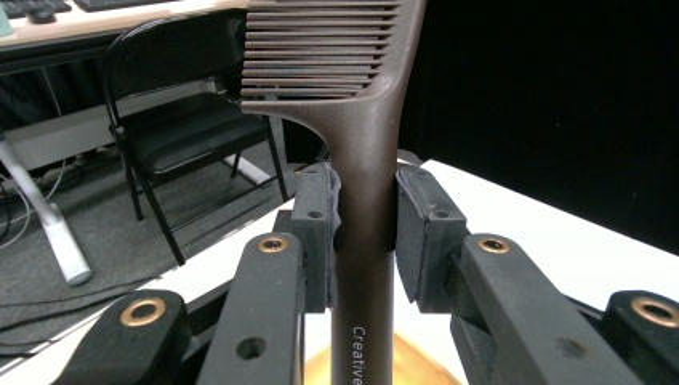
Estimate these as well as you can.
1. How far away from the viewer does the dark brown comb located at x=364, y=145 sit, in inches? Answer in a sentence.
That's 3.8 inches.
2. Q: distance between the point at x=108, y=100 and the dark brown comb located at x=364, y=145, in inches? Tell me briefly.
About 36.5 inches.
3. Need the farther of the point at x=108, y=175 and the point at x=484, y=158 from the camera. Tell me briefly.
The point at x=108, y=175, by depth.
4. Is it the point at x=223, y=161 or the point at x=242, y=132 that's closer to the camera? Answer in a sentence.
I'd say the point at x=242, y=132.
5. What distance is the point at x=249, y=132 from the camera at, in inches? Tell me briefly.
Roughly 42.0 inches.
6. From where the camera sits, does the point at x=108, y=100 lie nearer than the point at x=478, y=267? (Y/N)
N
